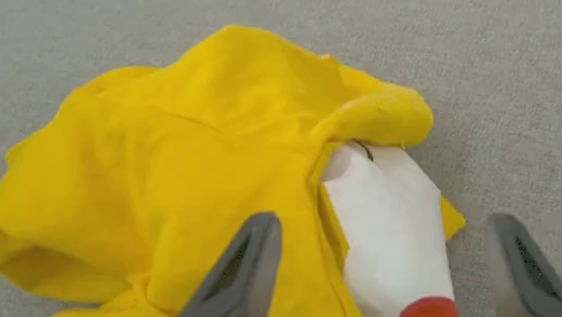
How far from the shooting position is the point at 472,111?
261 mm

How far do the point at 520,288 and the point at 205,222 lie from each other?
10.7 cm

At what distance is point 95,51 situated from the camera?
36.7cm

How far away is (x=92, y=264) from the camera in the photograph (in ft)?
0.680

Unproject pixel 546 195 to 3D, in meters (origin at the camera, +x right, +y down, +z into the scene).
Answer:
(0.116, 0.016, 0.219)

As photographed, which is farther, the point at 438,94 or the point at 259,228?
the point at 438,94

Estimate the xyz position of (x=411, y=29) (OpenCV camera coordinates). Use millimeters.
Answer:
(80, -80, 321)

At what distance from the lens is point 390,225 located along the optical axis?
0.531ft

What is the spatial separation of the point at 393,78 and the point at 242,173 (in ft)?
0.487

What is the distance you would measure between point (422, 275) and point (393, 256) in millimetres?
10

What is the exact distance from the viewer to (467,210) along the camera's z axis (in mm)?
223

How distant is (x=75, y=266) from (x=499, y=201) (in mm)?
176

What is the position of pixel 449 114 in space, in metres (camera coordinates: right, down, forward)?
(0.085, -0.023, 0.263)

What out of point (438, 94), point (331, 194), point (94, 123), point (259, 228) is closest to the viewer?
point (259, 228)

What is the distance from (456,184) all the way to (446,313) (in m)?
0.094

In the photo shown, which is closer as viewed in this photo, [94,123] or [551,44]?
[94,123]

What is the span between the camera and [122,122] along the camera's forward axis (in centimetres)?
19.5

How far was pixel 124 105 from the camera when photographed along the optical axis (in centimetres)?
20.2

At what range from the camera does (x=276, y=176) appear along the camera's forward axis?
167 mm

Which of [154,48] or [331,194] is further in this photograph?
[154,48]

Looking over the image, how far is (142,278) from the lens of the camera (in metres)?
0.202

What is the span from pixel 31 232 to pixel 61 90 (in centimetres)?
16.6

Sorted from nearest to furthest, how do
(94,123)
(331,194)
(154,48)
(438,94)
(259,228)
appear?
(259,228)
(331,194)
(94,123)
(438,94)
(154,48)
